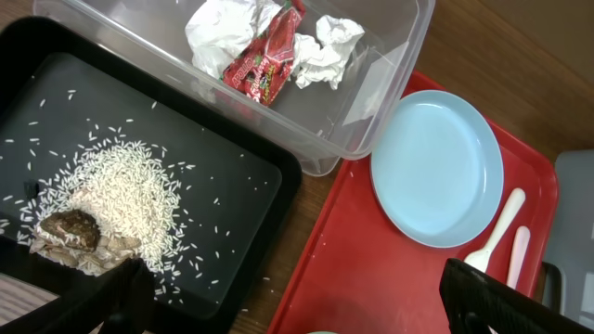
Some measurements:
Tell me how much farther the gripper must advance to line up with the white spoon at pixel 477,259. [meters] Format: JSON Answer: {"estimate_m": 0.205}
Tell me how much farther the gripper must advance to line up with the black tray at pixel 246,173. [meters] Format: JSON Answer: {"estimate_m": 0.204}
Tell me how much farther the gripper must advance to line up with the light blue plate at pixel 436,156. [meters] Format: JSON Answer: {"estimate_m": 0.269}
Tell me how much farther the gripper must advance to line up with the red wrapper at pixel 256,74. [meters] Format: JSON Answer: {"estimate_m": 0.237}
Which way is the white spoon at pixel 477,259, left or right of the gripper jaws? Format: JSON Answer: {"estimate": "right"}
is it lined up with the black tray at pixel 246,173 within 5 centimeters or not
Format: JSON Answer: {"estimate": false}
